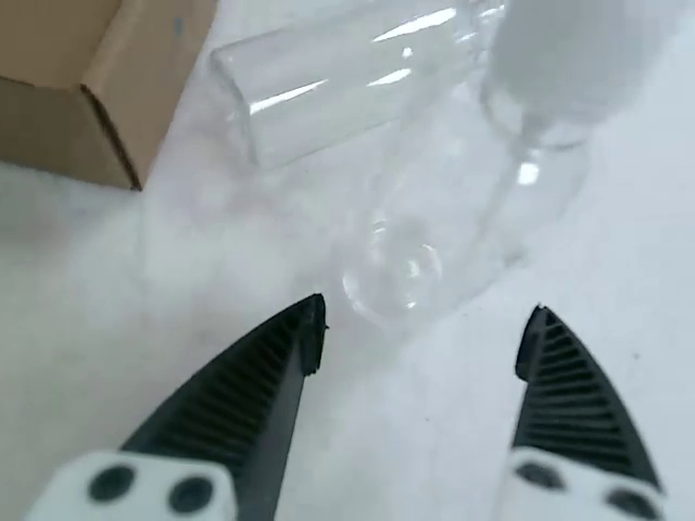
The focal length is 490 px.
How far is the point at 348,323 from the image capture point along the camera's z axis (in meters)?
0.192

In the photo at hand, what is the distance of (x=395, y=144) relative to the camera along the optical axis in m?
0.226

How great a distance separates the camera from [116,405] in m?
0.169

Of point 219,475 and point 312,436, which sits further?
point 312,436

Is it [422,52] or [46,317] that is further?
[422,52]

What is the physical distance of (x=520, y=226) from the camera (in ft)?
0.729

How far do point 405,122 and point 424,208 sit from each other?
4.5 cm

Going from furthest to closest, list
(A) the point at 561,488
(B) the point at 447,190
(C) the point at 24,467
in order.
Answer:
(B) the point at 447,190 > (C) the point at 24,467 > (A) the point at 561,488

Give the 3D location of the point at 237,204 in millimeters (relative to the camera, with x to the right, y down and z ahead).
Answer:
(-49, -23, 203)

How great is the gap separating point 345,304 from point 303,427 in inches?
1.92

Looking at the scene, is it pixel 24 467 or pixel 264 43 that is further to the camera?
pixel 264 43

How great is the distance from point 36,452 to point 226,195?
0.112 m

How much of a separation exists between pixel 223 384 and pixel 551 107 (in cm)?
21.8

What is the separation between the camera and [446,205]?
0.720 feet

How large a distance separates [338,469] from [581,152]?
7.37 inches

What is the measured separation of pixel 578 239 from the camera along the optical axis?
225mm

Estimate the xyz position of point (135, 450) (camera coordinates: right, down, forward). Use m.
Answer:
(-0.036, 0.031, 0.081)

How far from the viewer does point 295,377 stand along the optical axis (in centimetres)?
11.9

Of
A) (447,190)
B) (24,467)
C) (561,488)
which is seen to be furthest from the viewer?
(447,190)

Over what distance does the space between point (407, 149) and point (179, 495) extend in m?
0.183

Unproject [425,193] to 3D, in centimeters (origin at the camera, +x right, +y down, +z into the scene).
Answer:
(3.1, -3.0, 22.0)

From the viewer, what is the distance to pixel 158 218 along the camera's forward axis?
19.6cm

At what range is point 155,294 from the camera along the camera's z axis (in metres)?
0.185
